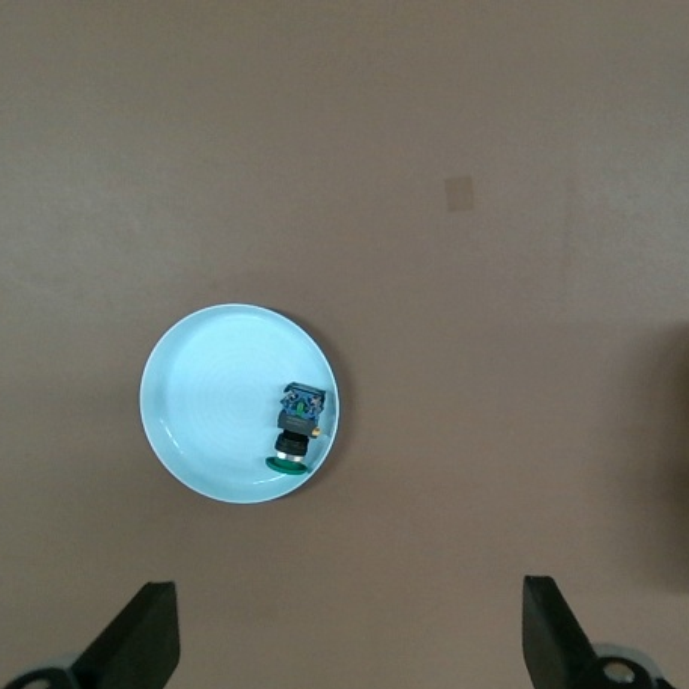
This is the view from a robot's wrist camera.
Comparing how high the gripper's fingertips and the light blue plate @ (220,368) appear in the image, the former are lower.
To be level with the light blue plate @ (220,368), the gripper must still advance 0.382 meters.
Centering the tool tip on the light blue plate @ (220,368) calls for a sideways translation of 0.148 meters to the left.
